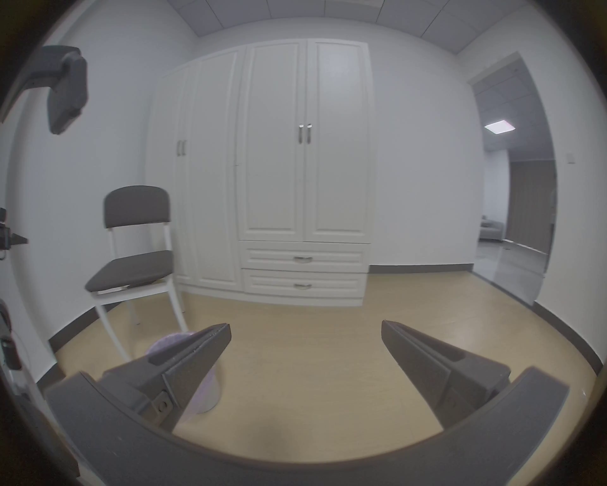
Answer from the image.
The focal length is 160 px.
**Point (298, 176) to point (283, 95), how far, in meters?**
It comes to 0.492 m.

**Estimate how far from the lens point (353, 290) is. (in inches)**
Approximately 39.4 in.

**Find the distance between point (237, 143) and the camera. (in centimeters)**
I'd say 81.0 cm.

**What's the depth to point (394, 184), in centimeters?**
It's 131.4 cm away.

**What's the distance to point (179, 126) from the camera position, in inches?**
About 30.5 in.

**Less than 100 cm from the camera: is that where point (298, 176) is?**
Yes

